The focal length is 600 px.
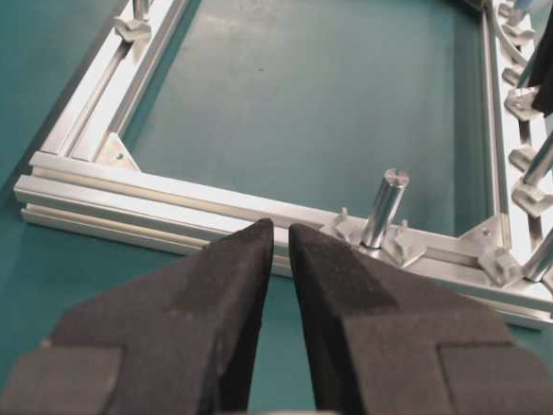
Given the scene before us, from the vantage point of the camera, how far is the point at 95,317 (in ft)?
0.261

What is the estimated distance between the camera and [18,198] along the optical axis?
332 millimetres

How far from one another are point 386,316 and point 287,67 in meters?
0.396

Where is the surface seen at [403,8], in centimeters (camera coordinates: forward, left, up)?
(52.1, -10.9, 17.1)

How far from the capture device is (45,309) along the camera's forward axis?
0.311 metres

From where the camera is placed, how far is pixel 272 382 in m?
0.301

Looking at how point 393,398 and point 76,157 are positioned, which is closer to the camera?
point 393,398

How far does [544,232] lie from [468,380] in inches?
12.35

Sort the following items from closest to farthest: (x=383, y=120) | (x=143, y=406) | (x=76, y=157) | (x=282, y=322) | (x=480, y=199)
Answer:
(x=143, y=406), (x=282, y=322), (x=76, y=157), (x=480, y=199), (x=383, y=120)

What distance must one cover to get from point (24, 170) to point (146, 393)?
335 mm

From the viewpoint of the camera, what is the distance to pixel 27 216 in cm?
33.7

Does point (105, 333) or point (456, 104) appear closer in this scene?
point (105, 333)

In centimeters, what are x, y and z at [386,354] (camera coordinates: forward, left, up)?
(7.1, -1.3, -1.7)

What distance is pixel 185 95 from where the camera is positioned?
0.424m

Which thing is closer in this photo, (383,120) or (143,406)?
(143,406)

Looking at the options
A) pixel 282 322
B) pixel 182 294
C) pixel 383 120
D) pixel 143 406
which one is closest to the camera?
pixel 143 406

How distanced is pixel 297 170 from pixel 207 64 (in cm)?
11.9

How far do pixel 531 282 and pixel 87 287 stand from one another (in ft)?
0.792

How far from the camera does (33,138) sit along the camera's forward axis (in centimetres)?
38.3

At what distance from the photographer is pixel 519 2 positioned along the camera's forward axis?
46.1 cm

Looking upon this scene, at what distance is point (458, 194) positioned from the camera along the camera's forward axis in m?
0.394

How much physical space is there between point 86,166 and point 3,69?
0.457ft

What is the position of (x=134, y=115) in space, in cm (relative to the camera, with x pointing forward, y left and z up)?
(40.5, 9.6, 6.2)
